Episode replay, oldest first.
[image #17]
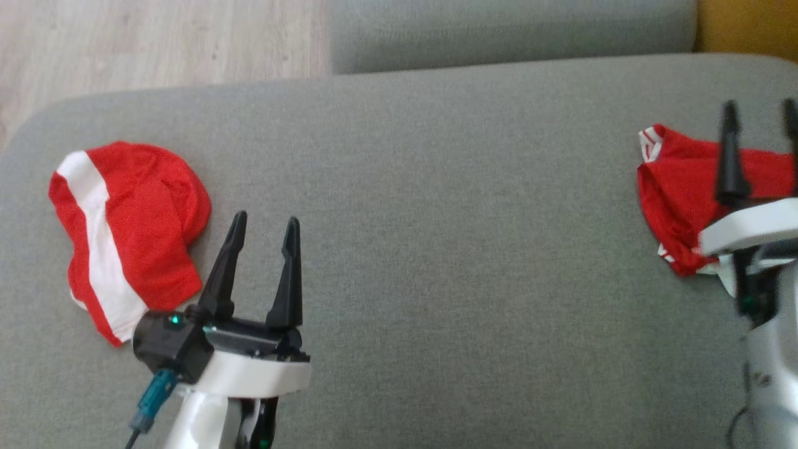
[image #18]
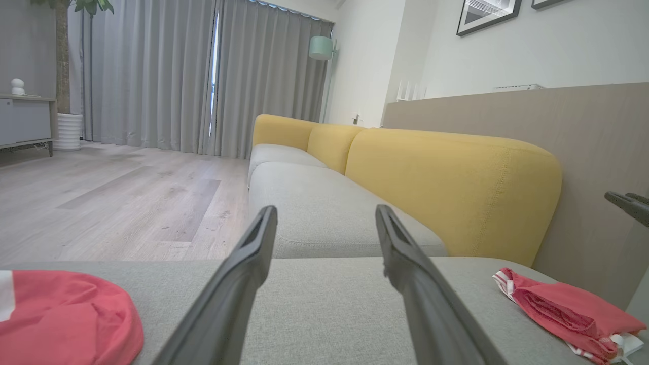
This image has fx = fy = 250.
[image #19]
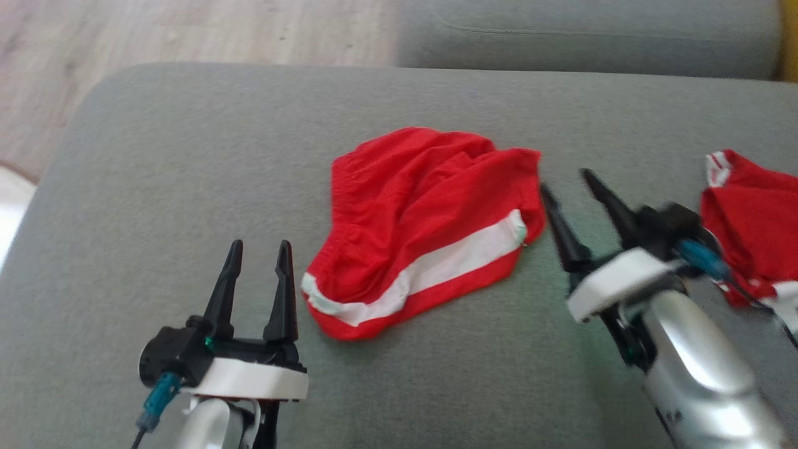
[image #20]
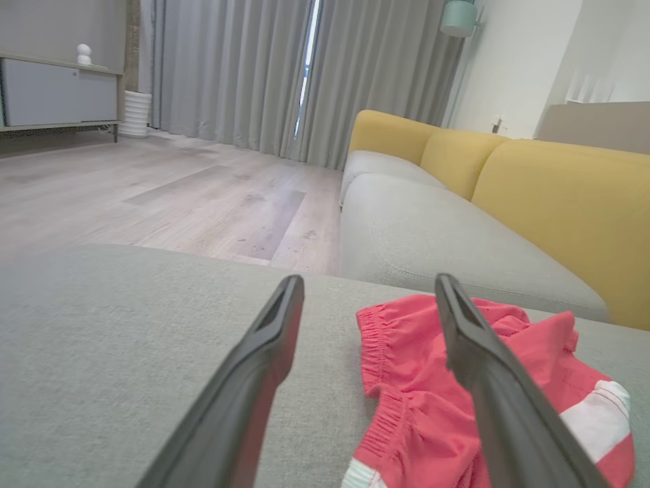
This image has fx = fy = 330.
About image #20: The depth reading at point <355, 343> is 0.30 m.
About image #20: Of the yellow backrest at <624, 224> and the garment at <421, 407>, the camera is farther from the yellow backrest.
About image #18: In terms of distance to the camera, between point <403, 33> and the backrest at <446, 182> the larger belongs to point <403, 33>.
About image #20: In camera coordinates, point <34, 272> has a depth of 0.35 m.
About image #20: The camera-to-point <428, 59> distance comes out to 3.27 m.
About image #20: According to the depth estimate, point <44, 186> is 1.58 m from the camera.
